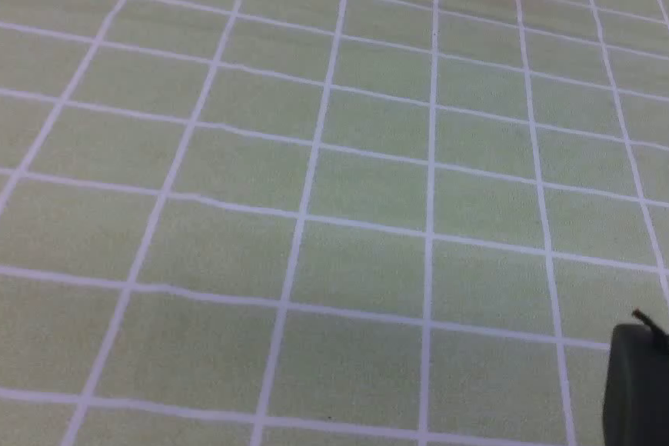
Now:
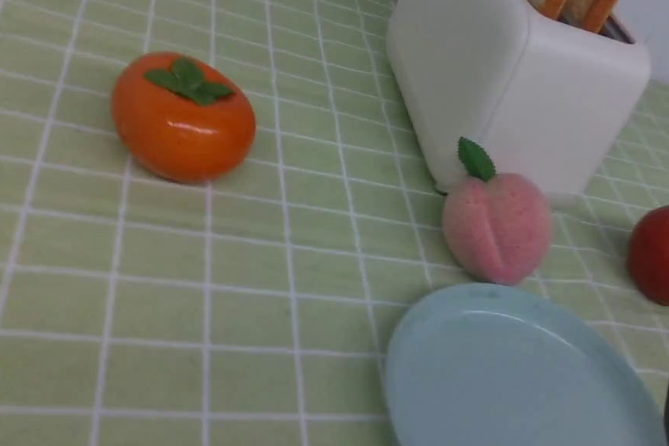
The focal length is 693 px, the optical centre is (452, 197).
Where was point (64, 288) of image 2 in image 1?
[390, 58]
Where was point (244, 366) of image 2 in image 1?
[573, 146]
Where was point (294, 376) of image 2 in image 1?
[627, 163]
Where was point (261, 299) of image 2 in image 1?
[581, 89]
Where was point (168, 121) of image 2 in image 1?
out of view
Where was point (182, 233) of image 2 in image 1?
[494, 24]
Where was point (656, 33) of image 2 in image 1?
out of view
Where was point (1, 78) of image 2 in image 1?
out of view
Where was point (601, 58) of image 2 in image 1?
out of view
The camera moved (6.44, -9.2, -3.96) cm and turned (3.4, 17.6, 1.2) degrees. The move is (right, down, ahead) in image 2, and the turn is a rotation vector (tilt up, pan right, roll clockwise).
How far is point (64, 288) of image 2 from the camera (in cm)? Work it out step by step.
In image 1: (390, 58)
Lens distortion: small
Without the rotation = (390, 58) rotated by (-3.4, -17.6, -1.2) degrees = (161, 95)
Shift in y = 95 - 288 = -193 px
Pixels from centre = 95 - 197 = -102 px
Depth = (focal length * move down - pixels from centre * move ahead) / shift = (693 * (-9.2) - (-102) * (-3.96)) / (-193) = (-6375.6 - 403.92) / (-193) = -6779.52 / (-193) = 35.1 cm
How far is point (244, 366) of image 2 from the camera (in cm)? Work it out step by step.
In image 1: (573, 146)
Lens distortion: small
Without the rotation = (573, 146) rotated by (-3.4, -17.6, -1.2) degrees = (358, 187)
Shift in y = 187 - 366 = -179 px
Pixels from centre = 187 - 197 = -10 px
Depth = (focal length * move down - pixels from centre * move ahead) / shift = (693 * (-9.2) - (-10) * (-3.96)) / (-179) = (-6375.6 - 39.6) / (-179) = -6415.2 / (-179) = 35.8 cm
